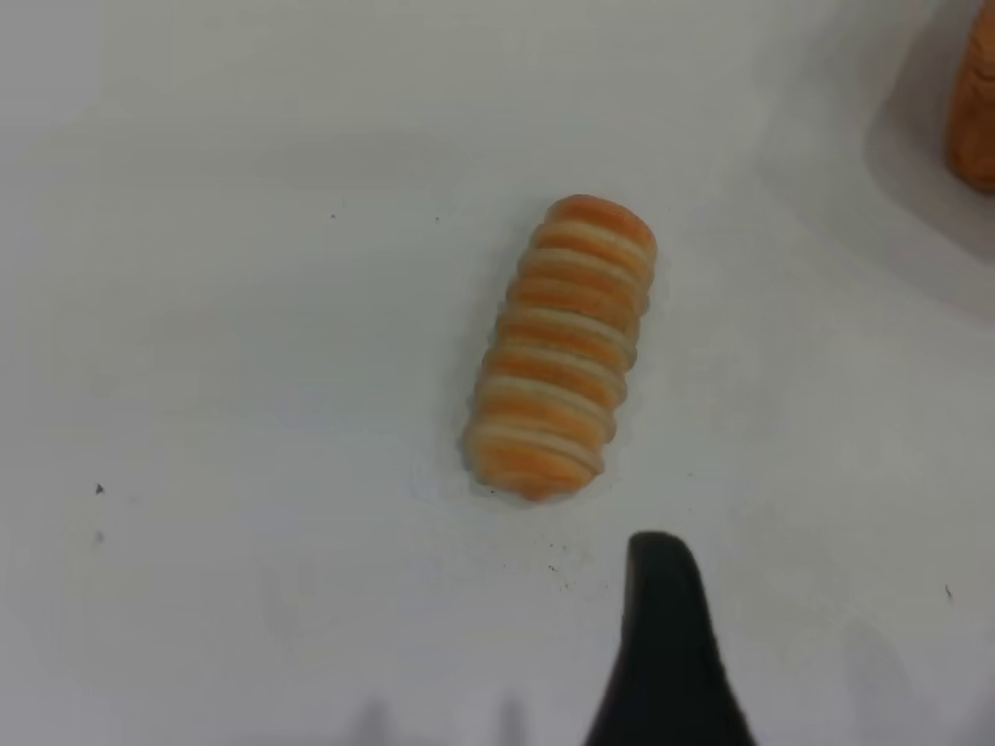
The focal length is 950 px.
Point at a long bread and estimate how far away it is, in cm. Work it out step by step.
Pixel: (563, 344)
Endpoints: (494, 327), (629, 369)
Span in pixels = √((629 − 494)² + (369 − 327)²) = 141 px
True span ≈ 6.3 cm
Distance = focal length × true span / span in pixels = 950 × 6.3 / 141 = 42.4 cm
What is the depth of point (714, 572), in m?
0.422
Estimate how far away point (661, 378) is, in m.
0.453
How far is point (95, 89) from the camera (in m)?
0.468
